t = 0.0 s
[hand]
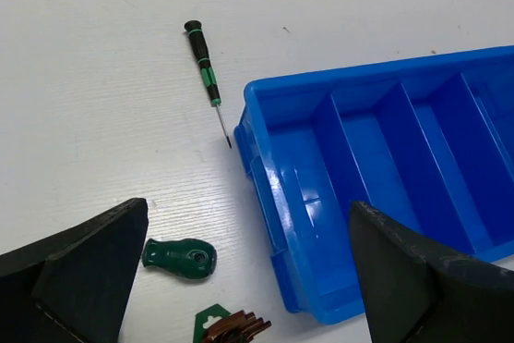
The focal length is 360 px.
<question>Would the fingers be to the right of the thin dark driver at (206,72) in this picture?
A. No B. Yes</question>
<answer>B.</answer>
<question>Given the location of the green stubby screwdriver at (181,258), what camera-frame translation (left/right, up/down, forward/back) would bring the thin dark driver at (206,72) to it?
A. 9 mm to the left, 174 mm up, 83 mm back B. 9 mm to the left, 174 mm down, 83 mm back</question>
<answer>B.</answer>
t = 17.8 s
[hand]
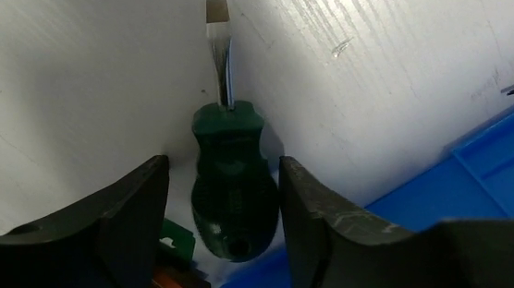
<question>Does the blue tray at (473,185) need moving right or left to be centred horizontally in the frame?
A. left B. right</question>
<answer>A.</answer>
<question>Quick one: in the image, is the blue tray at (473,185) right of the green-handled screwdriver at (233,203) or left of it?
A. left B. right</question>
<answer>B.</answer>
